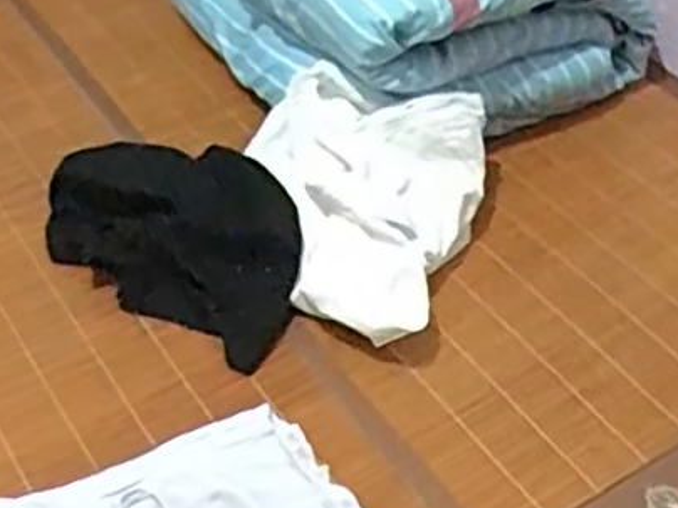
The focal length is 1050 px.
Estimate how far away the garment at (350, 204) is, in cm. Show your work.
Opposite edges: (333, 64), (333, 322)
True size ≈ 30.8 cm
Apparent size = 322 - 64 = 258 px
Depth = focal length · true size / apparent size = 1050 · 30.8 / 258 = 125.3 cm
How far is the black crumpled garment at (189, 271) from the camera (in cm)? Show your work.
Opposite edges: (46, 247), (301, 247)
True size ≈ 30.9 cm
Apparent size = 301 - 46 = 255 px
Depth = focal length · true size / apparent size = 1050 · 30.9 / 255 = 127.2 cm
